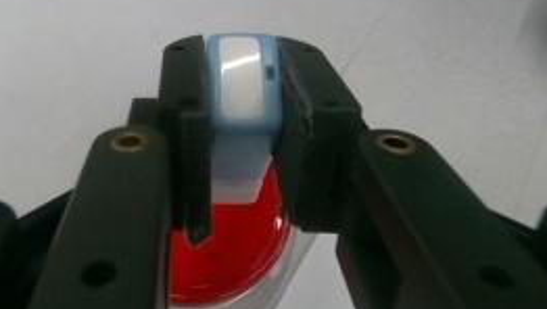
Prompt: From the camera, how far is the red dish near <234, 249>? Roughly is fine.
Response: Approx. 16 cm.

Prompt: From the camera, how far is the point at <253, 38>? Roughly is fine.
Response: Approx. 11 cm.

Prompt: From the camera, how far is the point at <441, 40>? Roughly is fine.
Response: Approx. 25 cm.

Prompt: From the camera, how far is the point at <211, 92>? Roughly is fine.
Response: Approx. 10 cm.

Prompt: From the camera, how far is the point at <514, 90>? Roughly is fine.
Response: Approx. 24 cm.

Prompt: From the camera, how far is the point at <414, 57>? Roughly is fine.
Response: Approx. 24 cm.

